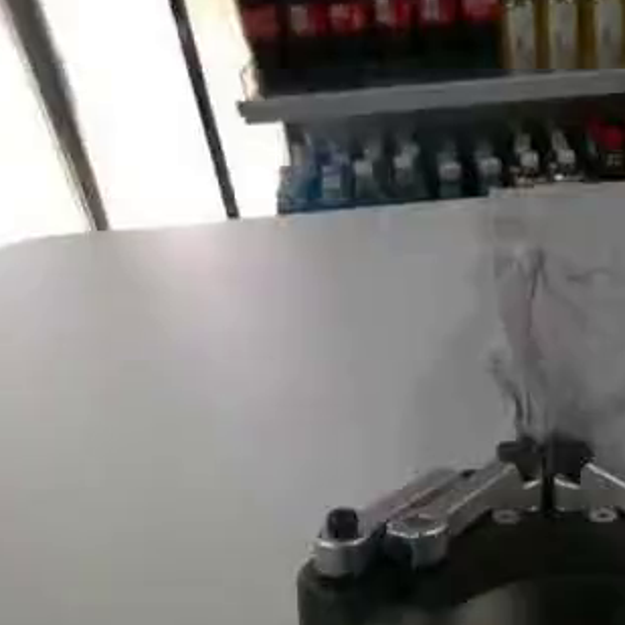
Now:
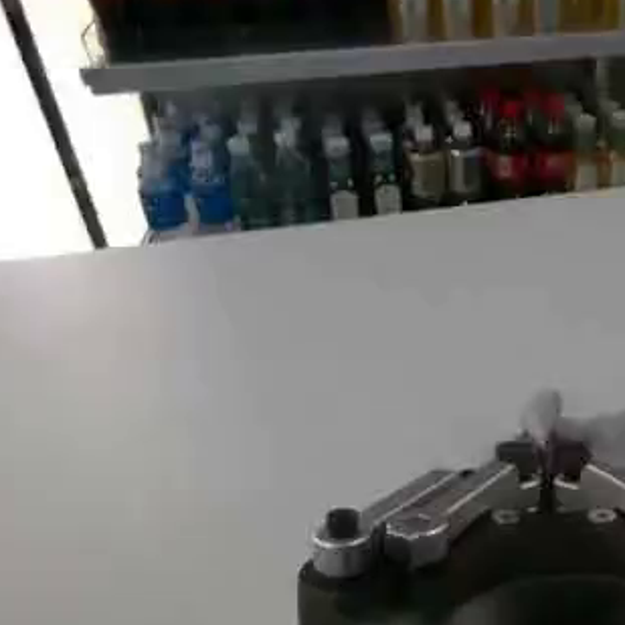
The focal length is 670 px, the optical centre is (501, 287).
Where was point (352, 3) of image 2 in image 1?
[468, 40]
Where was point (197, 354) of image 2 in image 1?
[302, 289]
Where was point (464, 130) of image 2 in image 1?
[567, 156]
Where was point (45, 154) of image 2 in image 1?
[205, 173]
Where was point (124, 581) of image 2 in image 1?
[233, 420]
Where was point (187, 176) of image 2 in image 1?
[317, 195]
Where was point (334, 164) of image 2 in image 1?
[446, 186]
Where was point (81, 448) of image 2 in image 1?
[212, 342]
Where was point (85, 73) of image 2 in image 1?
[241, 105]
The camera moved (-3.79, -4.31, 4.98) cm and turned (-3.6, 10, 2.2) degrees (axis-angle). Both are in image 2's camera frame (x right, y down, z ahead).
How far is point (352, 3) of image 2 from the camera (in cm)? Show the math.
In image 1: (468, 40)
Lens distortion: small
Corrected for the turn = (468, 40) rotated by (3.6, -10, -2.2) degrees = (335, -12)
Parallax in x = 335 − 352 = -17 px
Pixels from centre = 335 − 501 = -166 px
Depth = (focal length × move right − pixels from centre × move ahead) ÷ parallax = (670 × (-3.79) − (-166) × 4.98) ÷ (-17) = (-2539.3 − (-826.68)) ÷ (-17) = -1712.62 ÷ (-17) = 100.7 cm
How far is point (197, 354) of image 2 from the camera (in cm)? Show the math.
In image 1: (302, 289)
Lens distortion: small
Corrected for the turn = (302, 289) rotated by (3.6, -10, -2.2) degrees = (165, 256)
Parallax in y = 256 − 354 = -98 px
Pixels from centre = 256 − 287 = -31 px
Depth = (focal length × move down − pixels from centre × move ahead) ÷ parallax = (670 × (-4.31) − (-31) × 4.98) ÷ (-98) = (-2887.7 − (-154.38)) ÷ (-98) = -2733.32 ÷ (-98) = 27.9 cm
